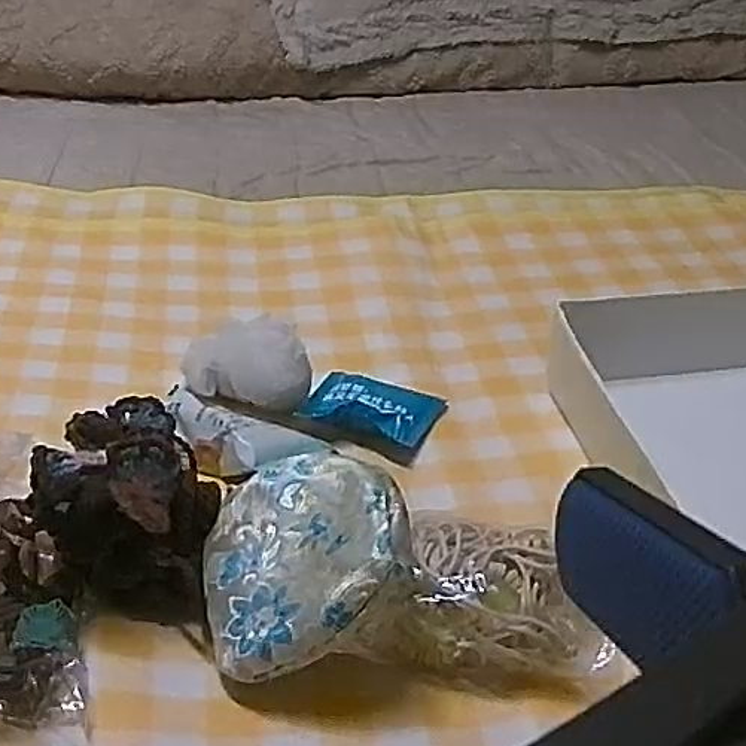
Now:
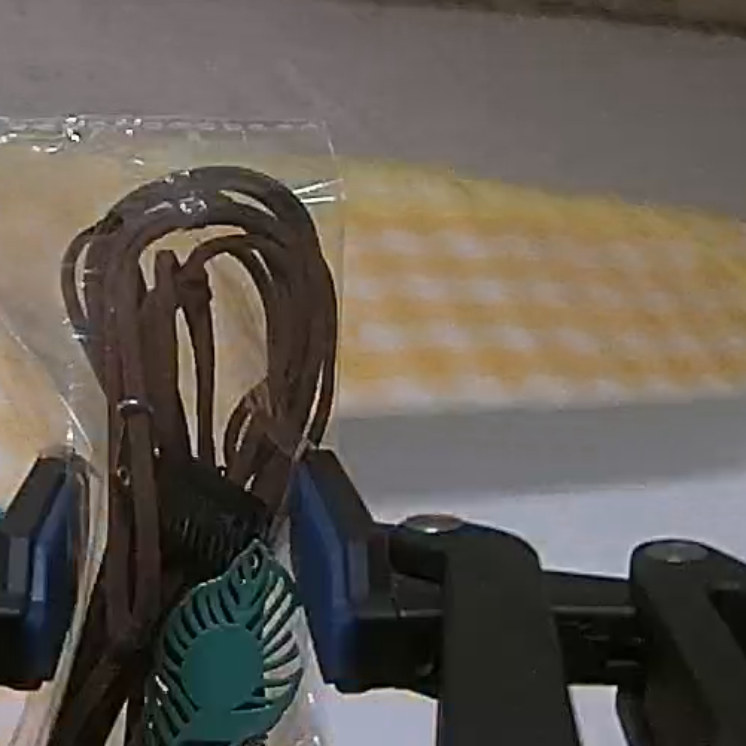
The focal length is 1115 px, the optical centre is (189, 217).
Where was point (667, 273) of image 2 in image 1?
out of view
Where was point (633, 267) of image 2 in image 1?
out of view
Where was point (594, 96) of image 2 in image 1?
out of view
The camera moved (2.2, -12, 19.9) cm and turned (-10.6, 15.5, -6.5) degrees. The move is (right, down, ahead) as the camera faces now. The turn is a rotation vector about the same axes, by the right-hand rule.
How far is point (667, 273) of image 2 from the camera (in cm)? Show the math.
In image 1: out of view, so can't triangulate
Depth by eye ≈ 64.7 cm
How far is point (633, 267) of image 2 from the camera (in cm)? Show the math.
In image 1: out of view, so can't triangulate
Depth by eye ≈ 64.3 cm
